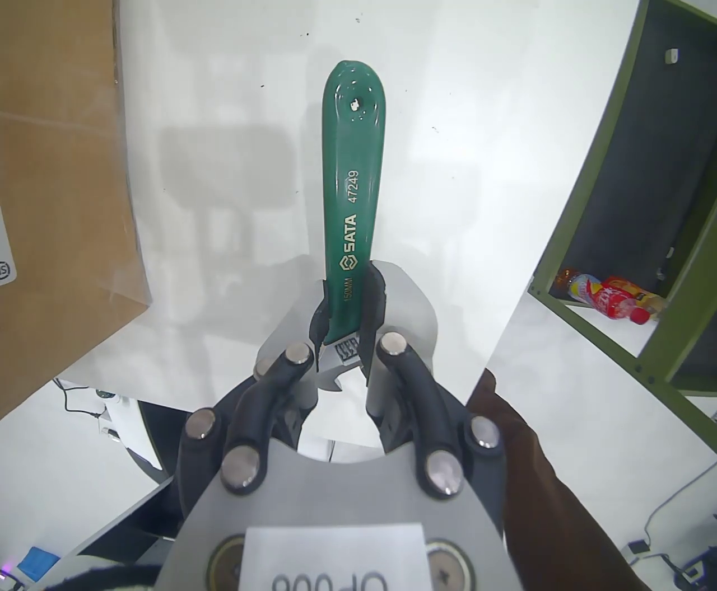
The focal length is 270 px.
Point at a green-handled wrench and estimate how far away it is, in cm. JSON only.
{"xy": [354, 167], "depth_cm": 9.9}
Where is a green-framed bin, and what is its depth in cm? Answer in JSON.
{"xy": [617, 196], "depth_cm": 55.2}
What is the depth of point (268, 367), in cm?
8.5
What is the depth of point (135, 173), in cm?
14.8
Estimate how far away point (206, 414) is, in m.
0.07
